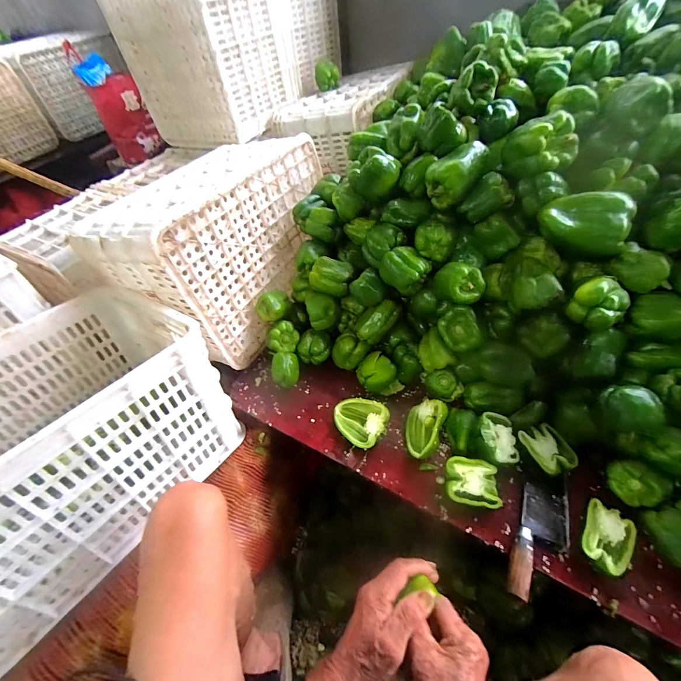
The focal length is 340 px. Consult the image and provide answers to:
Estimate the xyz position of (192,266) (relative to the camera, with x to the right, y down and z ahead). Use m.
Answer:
(-0.259, -0.130, 0.586)

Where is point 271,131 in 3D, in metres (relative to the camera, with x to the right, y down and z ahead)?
(-0.208, -0.628, 1.008)

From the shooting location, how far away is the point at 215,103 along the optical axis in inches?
35.76

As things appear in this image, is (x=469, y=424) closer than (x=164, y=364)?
No

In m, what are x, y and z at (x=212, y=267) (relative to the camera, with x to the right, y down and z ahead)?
(-0.239, -0.137, 0.627)

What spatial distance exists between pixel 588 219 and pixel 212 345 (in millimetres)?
691

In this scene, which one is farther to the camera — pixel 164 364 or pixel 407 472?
pixel 407 472

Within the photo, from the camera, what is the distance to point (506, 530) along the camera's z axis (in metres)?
0.511

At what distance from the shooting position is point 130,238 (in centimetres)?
56.5

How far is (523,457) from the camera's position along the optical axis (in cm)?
57.4

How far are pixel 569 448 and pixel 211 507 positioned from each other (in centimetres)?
54.1

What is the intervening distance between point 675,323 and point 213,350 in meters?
0.790

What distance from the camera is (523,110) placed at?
63.9 centimetres

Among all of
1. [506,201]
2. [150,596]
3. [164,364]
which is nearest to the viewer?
[150,596]

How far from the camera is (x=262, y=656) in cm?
52.4

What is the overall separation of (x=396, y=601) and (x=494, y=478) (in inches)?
10.30

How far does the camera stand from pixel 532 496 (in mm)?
532

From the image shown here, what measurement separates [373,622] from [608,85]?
0.853 metres

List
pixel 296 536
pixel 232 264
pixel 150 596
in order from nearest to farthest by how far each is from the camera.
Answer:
pixel 150 596
pixel 232 264
pixel 296 536

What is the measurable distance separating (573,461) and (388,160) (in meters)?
0.605

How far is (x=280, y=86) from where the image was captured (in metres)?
1.002

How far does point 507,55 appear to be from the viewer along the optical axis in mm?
612

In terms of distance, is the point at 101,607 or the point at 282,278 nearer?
the point at 101,607
